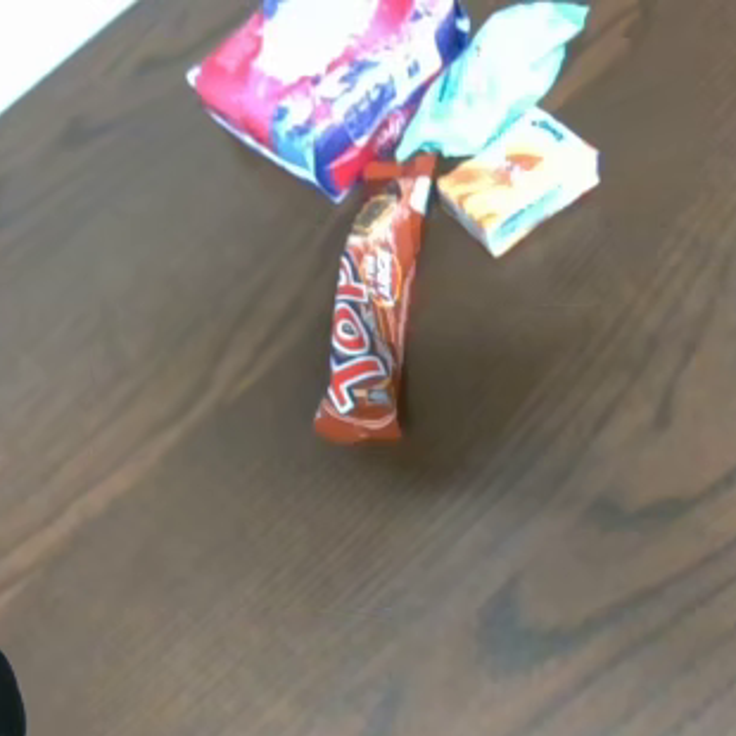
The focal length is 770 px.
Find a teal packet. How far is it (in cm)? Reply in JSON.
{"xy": [499, 74], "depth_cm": 41.8}
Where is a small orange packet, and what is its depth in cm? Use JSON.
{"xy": [378, 262], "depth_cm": 41.9}
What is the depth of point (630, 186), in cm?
42.0
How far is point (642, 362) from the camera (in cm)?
38.2
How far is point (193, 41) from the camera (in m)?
0.561
